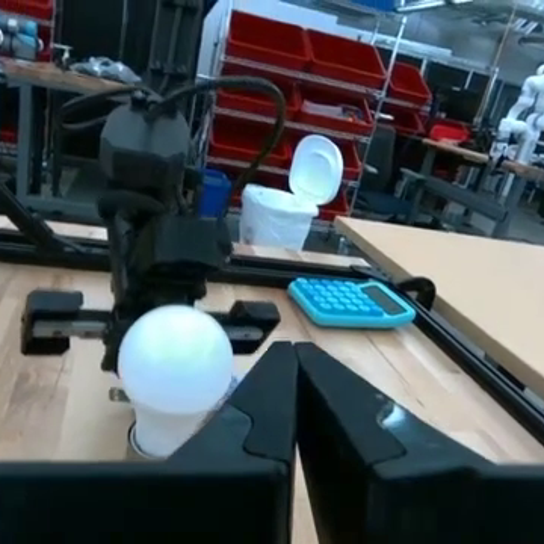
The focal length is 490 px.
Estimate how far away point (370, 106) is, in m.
3.536
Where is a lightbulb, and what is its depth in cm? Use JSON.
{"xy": [174, 348], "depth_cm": 24.8}
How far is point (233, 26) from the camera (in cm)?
320.8
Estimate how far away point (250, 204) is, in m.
2.594
